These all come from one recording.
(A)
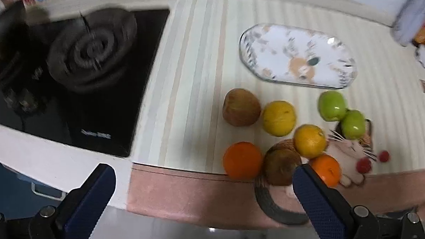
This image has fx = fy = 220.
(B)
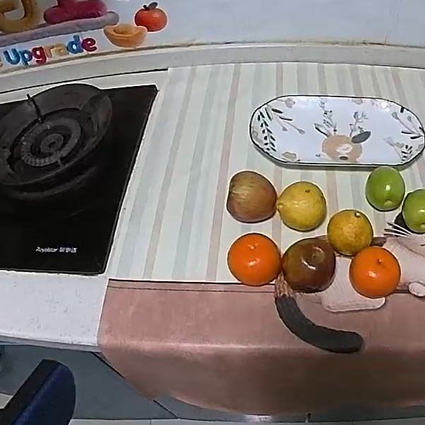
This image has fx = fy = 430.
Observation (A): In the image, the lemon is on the right.
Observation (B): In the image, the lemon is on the right.
